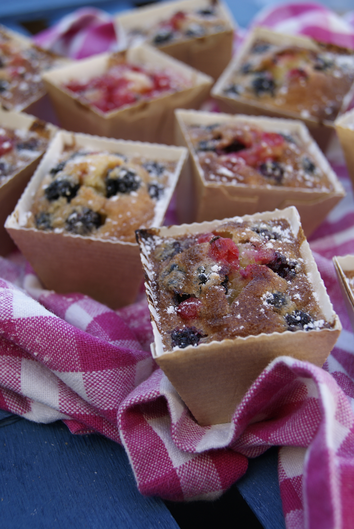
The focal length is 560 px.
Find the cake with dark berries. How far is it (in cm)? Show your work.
Pixel: (233, 305)
Opposite edges: (182, 399), (289, 207)
Span in pixels = √((289 - 182)² + (399 - 207)²) = 220 px
Real span ≈ 9.1 cm
Distance = focal length × real span / span in pixels = 560 × 9.1 / 220 = 23.2 cm
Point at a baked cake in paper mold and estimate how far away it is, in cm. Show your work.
Pixel: (235, 354)
Opposite edges: (186, 403), (299, 218)
Span in pixels = √((299 - 186)² + (403 - 218)²) = 217 px
Real span ≈ 8.6 cm
Distance = focal length × real span / span in pixels = 560 × 8.6 / 217 = 22.2 cm
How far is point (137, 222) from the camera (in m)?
0.29
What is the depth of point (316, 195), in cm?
30.6
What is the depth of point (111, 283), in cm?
30.6
